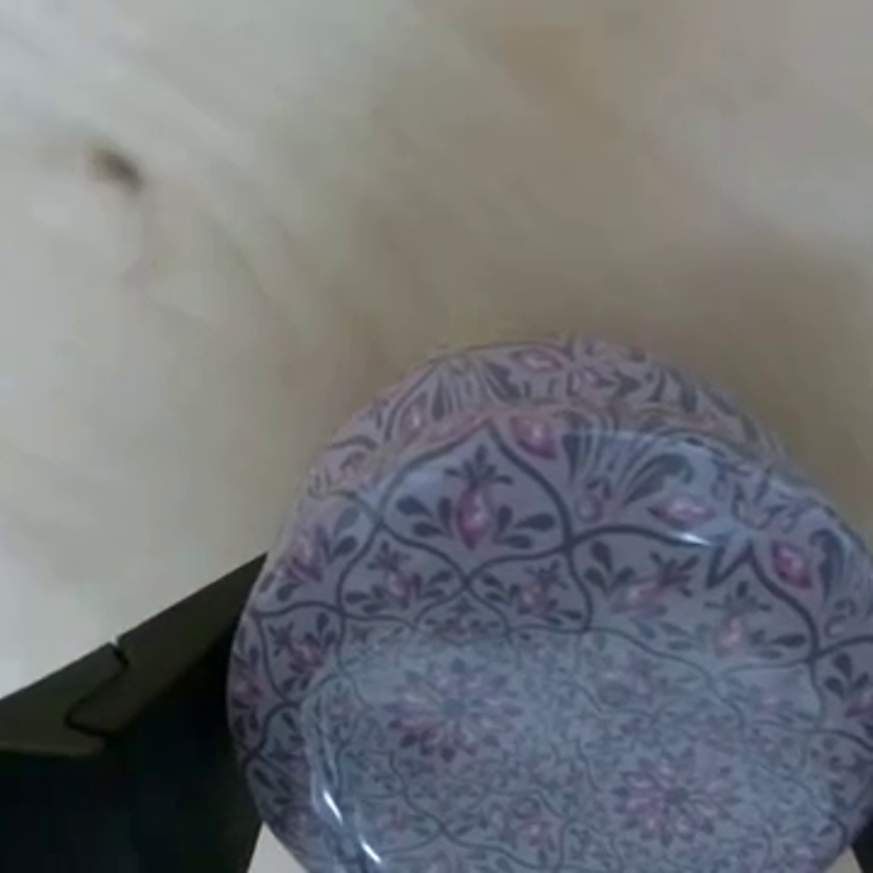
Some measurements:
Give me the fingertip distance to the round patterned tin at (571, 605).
around 4.6 centimeters
